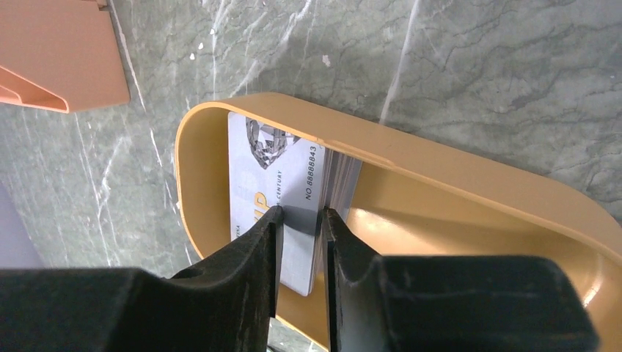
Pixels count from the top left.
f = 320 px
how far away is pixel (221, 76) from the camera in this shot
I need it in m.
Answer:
About 0.183 meters from the camera.
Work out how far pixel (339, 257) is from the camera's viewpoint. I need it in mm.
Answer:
Pixel (339, 257) sits about 84 millimeters away.
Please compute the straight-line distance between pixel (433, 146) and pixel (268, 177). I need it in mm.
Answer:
70 millimeters or so.
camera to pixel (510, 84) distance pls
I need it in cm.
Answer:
11.1 centimeters from the camera.
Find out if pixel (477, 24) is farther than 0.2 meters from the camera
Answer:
No
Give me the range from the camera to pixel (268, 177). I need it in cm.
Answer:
It's 14.1 centimeters away.
